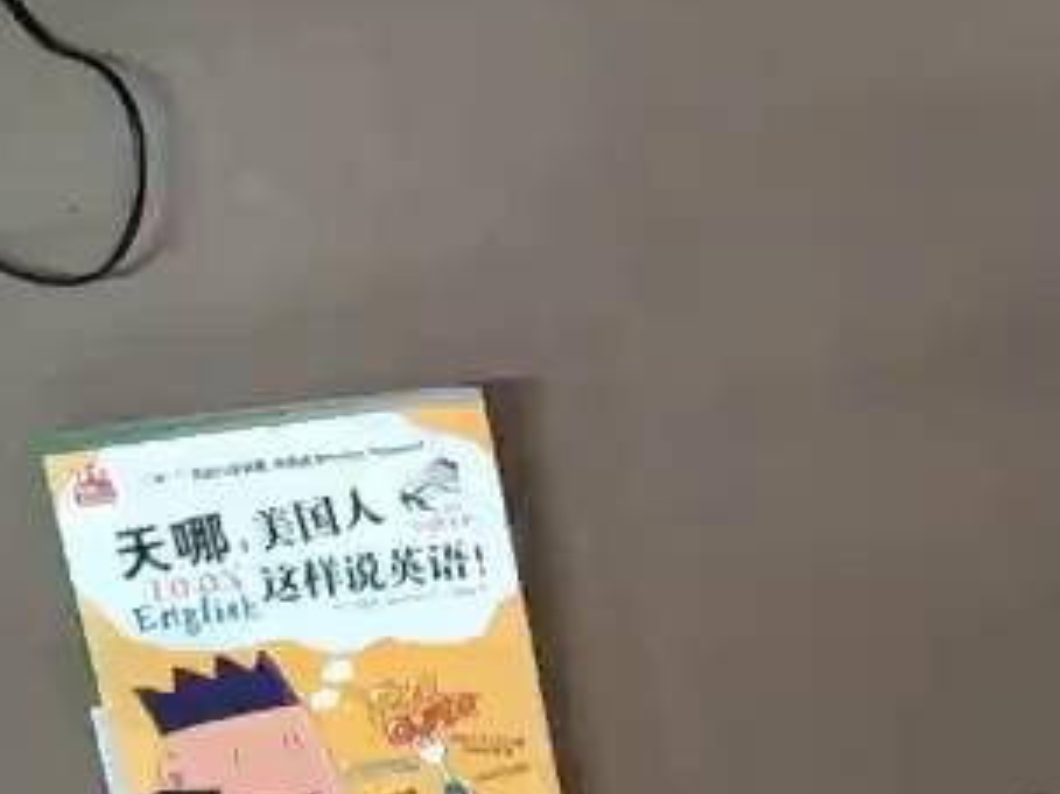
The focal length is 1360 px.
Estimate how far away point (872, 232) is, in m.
0.534
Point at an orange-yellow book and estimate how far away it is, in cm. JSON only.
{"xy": [316, 690], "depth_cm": 54.2}
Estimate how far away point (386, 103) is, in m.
0.528
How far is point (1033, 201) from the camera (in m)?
0.531
